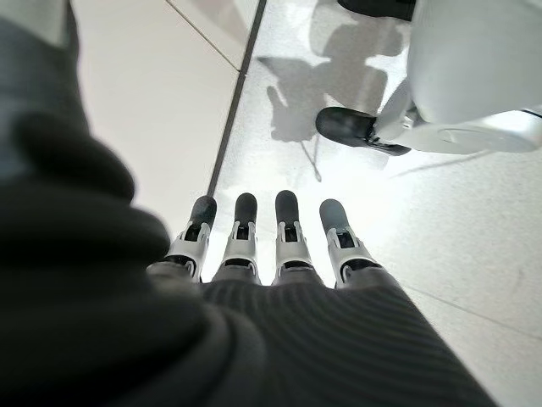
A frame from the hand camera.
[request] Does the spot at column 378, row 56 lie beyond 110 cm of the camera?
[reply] nope
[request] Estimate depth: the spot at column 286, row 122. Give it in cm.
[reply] ~50.0 cm
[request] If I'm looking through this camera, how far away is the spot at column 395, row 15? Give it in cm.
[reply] ~42.7 cm
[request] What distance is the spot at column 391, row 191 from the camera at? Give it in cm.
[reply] ~48.3 cm
